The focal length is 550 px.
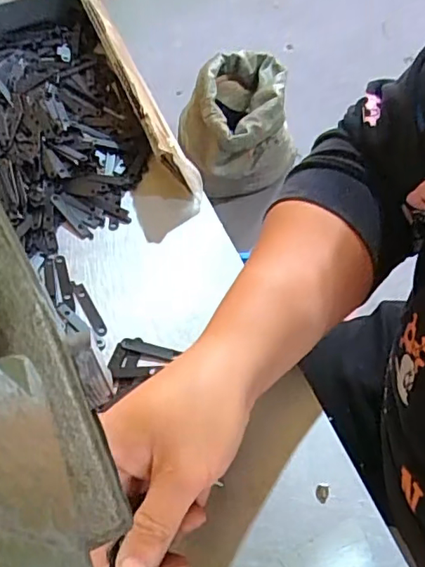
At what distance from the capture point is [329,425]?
35.1 cm

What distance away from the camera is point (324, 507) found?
328 mm

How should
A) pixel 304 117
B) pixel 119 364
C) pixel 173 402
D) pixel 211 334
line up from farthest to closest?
pixel 304 117 → pixel 119 364 → pixel 211 334 → pixel 173 402

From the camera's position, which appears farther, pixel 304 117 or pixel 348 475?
pixel 304 117

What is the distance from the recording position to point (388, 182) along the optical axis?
347mm

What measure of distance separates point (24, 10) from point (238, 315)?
49.1 centimetres

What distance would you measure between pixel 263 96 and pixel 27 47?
31.14 inches

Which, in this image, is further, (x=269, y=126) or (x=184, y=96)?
(x=184, y=96)

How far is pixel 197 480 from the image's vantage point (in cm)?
25.6

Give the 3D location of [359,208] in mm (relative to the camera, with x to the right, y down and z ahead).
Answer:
(91, -47, 341)

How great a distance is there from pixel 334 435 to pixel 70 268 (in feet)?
0.788

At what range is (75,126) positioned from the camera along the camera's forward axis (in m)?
0.514

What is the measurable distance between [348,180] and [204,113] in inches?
39.04

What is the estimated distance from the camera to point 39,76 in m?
0.570

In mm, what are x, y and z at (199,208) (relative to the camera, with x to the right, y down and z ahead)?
(-11, -63, 464)

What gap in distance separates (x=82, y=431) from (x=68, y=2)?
0.574 metres

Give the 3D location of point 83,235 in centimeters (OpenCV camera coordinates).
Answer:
(-10.6, -3.9, 45.7)

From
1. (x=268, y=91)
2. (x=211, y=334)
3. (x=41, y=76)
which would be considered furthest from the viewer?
(x=268, y=91)

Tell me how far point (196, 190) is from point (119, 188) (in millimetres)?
69

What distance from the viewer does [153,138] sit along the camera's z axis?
0.441 meters

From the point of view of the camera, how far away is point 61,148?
0.499 m

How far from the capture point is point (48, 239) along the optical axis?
0.455 m

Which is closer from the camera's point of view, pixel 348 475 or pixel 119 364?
pixel 348 475
